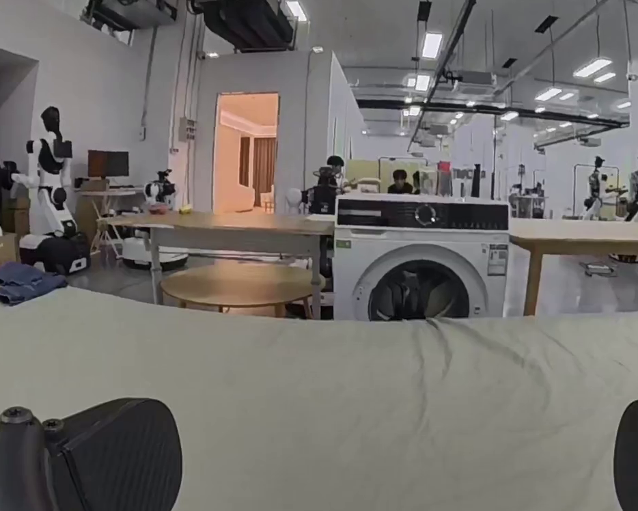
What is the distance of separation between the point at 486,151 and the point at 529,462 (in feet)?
25.203

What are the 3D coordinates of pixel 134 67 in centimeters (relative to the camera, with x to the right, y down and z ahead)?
(-317.9, -294.5, 554.6)

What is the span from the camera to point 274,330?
84.4 centimetres

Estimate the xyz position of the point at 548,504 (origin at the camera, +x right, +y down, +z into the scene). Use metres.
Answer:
(0.212, 0.260, 0.292)

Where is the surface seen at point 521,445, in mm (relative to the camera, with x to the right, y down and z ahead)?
(233, 241, 395)

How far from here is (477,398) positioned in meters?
0.518

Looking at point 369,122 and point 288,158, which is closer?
point 288,158

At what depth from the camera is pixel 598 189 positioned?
5055 mm

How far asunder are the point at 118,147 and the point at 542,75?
27.291 ft

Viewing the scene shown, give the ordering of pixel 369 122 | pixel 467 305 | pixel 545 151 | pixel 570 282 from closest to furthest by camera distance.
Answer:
pixel 467 305 → pixel 570 282 → pixel 545 151 → pixel 369 122

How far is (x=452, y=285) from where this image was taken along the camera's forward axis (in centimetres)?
126.4

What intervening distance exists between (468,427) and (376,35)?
8869 mm

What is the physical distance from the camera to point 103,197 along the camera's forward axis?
14.284 ft

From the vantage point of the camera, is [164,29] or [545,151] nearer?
[164,29]

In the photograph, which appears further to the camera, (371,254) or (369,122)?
(369,122)

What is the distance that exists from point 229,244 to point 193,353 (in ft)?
2.678

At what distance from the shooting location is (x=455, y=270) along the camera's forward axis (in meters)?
1.224

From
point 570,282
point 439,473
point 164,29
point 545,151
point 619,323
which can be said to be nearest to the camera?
point 439,473

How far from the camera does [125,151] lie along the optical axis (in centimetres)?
530.2

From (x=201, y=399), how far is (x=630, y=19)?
7.813 m

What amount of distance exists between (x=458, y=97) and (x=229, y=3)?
5.152 m

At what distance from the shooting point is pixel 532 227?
132.1cm

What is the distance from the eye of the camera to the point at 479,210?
1.182 meters
